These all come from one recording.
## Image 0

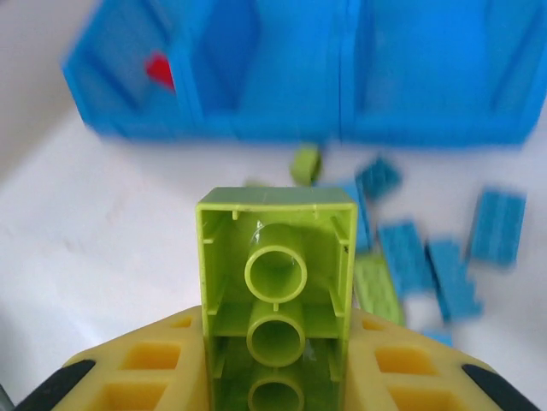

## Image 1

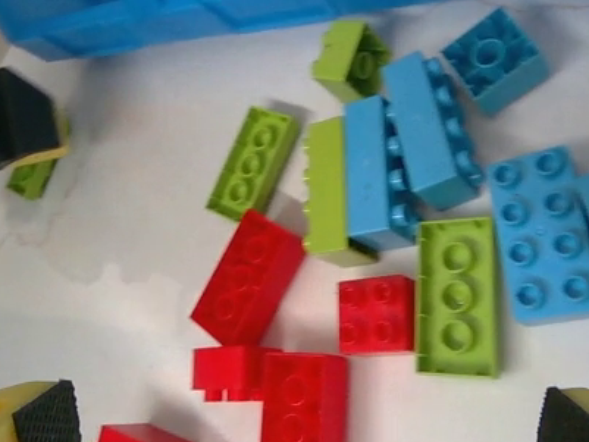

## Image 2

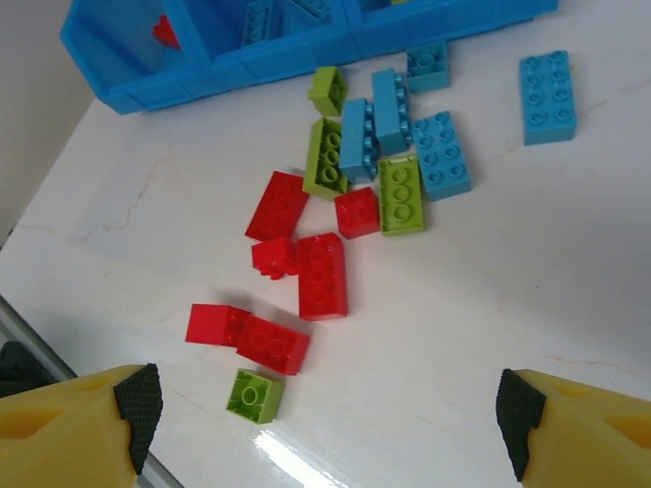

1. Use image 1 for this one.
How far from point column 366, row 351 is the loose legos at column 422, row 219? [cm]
6.4cm
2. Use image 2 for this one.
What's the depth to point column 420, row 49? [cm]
33.3cm
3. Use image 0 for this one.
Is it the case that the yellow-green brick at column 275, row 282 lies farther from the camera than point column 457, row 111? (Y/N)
N
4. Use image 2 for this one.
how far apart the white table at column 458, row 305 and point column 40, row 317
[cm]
45.8cm
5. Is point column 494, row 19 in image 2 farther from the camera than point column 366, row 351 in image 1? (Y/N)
Y
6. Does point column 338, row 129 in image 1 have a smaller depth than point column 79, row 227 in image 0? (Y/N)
Y
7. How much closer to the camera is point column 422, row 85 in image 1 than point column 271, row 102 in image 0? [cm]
16.9cm
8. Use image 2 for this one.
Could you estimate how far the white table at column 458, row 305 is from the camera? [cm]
27.7cm
